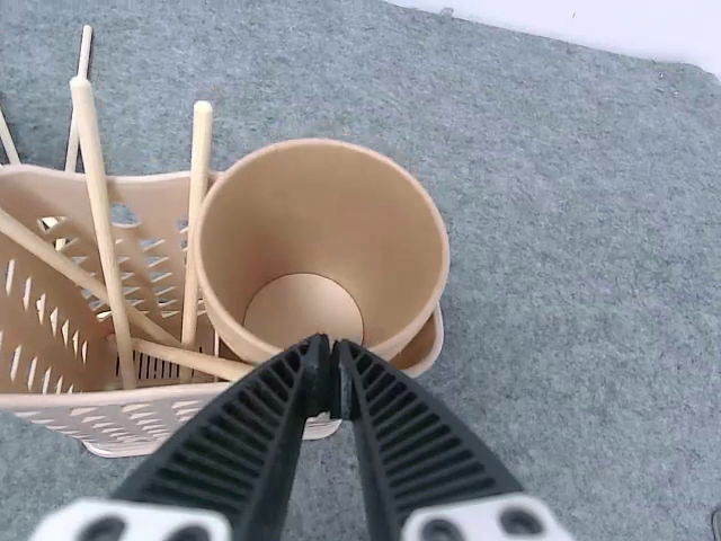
Which is more close to camera, the basket located at [68, 373] or pixel [629, 24]?

basket located at [68, 373]

Which is more close to camera, pixel [260, 433] or pixel [598, 502]?

pixel [260, 433]

Which is more close to camera, pixel [489, 161] or pixel [162, 308]?

pixel [162, 308]

Distance between pixel [489, 161] and the basket located at [68, 373] please
(in m) Leave out the unit.

0.335

Let me know the depth of pixel [584, 499]. (in m) Leave out the unit.

0.321

distance camera pixel [38, 102]
(in m) Leave out the unit.

0.360

